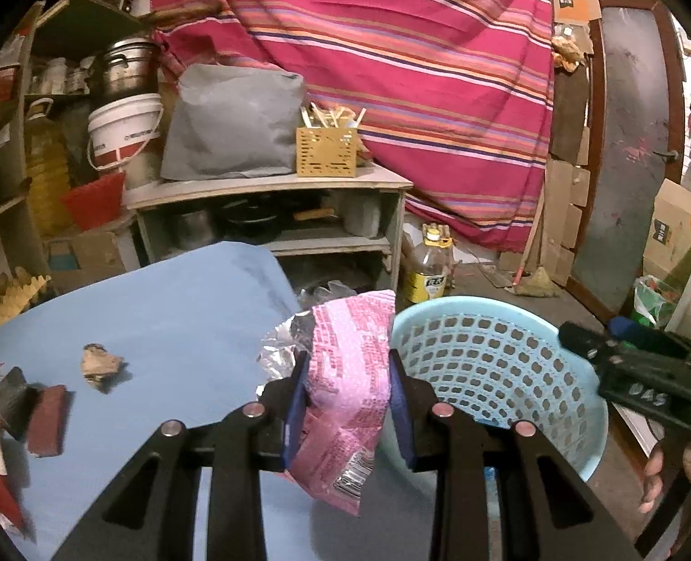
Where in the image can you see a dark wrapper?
(11,402)

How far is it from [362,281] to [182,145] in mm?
804

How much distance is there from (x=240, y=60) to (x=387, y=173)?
68.3cm

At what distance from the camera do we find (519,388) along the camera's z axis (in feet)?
1.005

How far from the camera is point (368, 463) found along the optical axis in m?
0.105

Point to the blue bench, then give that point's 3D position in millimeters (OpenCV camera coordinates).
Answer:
(164, 313), at (-232, 41, 304)

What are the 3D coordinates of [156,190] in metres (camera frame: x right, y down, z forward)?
(-0.590, -0.283, 0.698)

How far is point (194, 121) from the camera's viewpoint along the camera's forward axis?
2.051ft

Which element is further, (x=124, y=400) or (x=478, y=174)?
(x=478, y=174)

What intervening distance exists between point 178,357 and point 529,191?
1611mm

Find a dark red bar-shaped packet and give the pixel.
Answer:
(48, 420)

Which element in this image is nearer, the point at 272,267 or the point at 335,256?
the point at 272,267

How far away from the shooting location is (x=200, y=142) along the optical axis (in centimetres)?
67.3

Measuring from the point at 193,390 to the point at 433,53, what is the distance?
1.277 metres

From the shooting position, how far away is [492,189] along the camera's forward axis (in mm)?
1155

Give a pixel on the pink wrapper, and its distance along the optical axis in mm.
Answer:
[346, 395], 102 mm

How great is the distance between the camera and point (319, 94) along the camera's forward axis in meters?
0.844

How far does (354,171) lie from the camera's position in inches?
27.01

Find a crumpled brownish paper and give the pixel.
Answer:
(101, 365)

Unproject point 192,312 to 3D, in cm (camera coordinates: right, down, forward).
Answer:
(-18.8, 3.9, 30.9)

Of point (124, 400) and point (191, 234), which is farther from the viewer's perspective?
point (191, 234)

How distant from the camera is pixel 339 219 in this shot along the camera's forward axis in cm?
93.3

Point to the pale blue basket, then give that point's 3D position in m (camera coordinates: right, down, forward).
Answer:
(496, 349), at (0.200, 0.091, 0.326)
